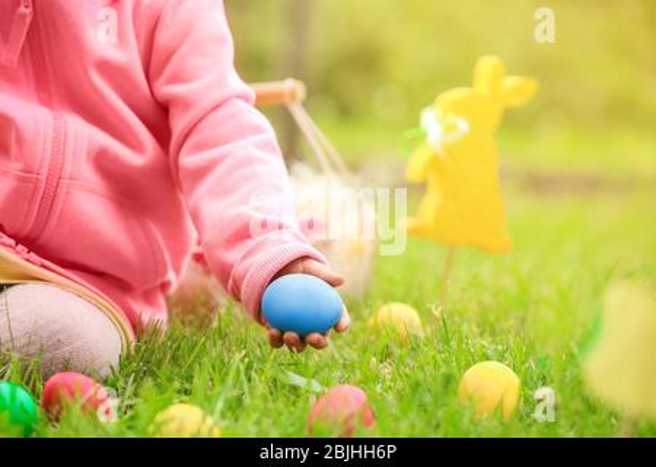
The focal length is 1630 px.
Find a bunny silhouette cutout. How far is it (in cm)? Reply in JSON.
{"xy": [467, 161], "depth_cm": 173.1}
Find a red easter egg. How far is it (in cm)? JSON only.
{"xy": [76, 396], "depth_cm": 125.1}
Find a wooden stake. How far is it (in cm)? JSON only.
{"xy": [446, 272], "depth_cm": 174.0}
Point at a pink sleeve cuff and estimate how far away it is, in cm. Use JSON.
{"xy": [266, 269], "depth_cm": 130.2}
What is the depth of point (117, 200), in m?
1.449
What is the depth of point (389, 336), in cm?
148.8
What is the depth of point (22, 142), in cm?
140.5
